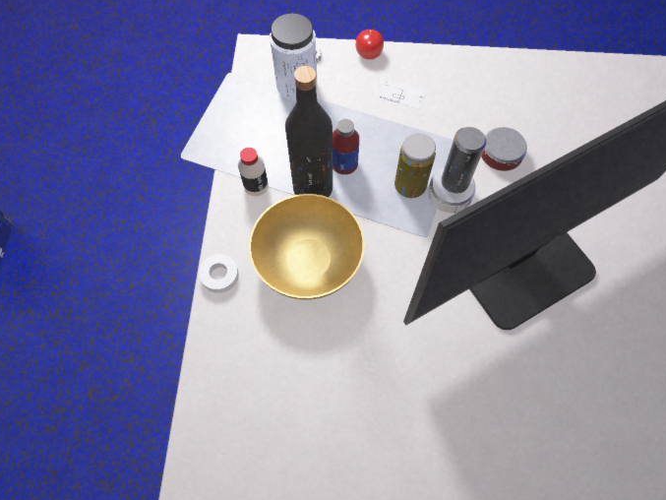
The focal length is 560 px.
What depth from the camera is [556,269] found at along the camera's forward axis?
3.224 feet

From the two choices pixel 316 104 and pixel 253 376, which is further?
pixel 253 376

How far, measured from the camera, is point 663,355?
925 mm

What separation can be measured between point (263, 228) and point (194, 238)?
81.3 centimetres

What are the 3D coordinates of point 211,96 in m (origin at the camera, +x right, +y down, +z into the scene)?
(-0.422, -0.533, 1.969)

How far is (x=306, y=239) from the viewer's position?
3.333ft

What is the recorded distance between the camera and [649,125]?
0.651m

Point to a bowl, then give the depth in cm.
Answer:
[306, 246], 101.0 cm

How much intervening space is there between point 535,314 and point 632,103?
538 millimetres

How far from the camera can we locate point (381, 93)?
45.74 inches

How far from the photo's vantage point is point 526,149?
106.5 centimetres

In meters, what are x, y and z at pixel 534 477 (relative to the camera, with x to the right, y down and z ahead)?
(0.311, 0.352, 0.845)

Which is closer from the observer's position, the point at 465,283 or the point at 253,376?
the point at 465,283

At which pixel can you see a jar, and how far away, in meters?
[414, 164], 0.954 meters

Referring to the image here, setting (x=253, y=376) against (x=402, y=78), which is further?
(x=402, y=78)

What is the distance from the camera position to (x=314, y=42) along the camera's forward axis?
1.044 m

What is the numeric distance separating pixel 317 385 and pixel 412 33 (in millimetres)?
1603

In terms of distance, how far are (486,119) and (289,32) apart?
0.426m

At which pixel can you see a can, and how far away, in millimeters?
(462, 158), 918 millimeters

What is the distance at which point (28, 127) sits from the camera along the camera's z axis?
1915 millimetres

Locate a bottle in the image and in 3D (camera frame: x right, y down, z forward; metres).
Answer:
(309, 139), at (-0.037, -0.172, 0.875)
